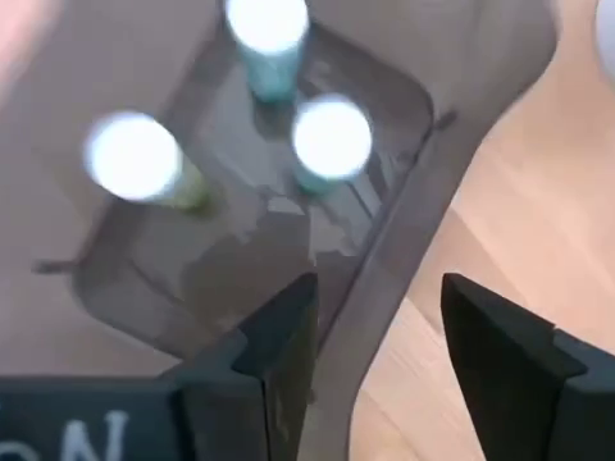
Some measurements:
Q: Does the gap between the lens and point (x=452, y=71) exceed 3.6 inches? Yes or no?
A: yes
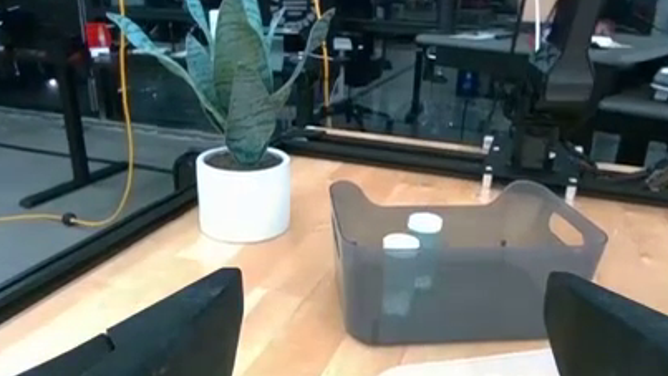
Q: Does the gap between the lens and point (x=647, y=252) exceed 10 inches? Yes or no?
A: yes
